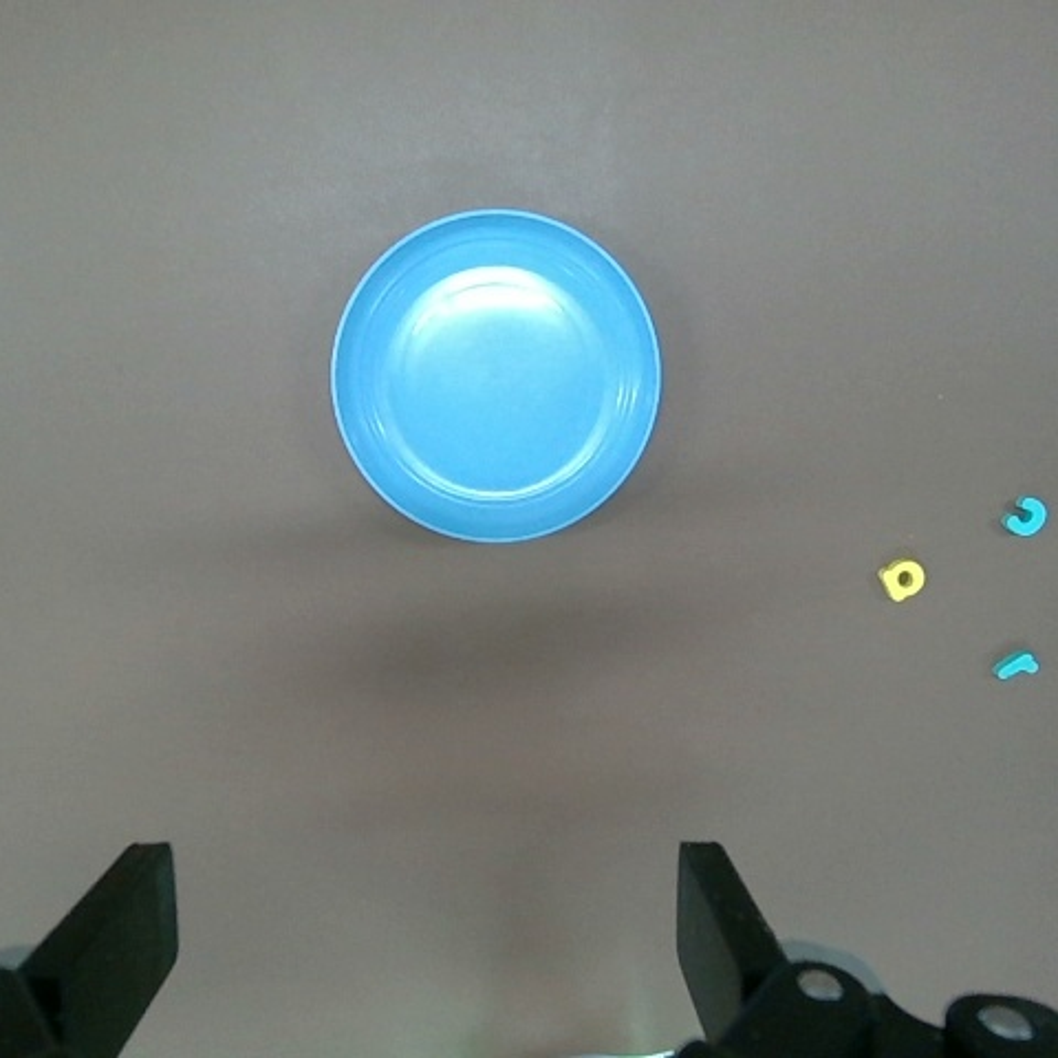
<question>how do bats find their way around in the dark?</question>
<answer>Most bats use echolocation, making calls and listening for the echoes.</answer>
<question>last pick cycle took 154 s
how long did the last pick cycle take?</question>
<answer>154 s</answer>
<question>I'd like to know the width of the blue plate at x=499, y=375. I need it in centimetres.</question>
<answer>~20.0 cm</answer>
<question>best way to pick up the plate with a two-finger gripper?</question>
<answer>pinch it by the rim</answer>
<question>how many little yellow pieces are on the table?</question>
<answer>just one</answer>
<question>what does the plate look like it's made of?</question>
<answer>It looks like smooth, shiny plastic.</answer>
